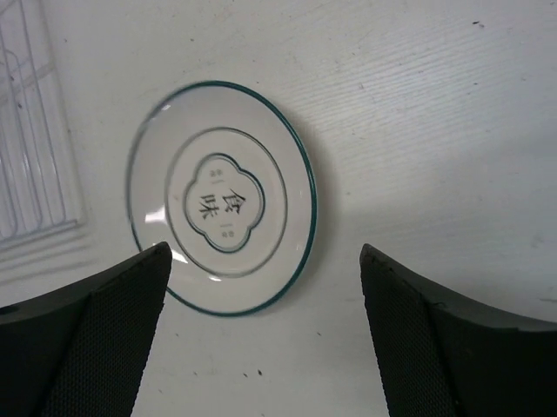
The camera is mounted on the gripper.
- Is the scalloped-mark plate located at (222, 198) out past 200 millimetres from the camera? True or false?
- true
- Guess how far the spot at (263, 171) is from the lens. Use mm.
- Roughly 276 millimetres from the viewpoint.
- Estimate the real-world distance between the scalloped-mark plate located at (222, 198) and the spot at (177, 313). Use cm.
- That's roughly 13.5 centimetres.
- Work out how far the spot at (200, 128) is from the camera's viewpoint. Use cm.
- The depth is 30.1 centimetres.
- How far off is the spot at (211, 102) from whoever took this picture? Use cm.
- Approximately 28.8 centimetres.
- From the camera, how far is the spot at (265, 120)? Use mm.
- Around 263 millimetres.
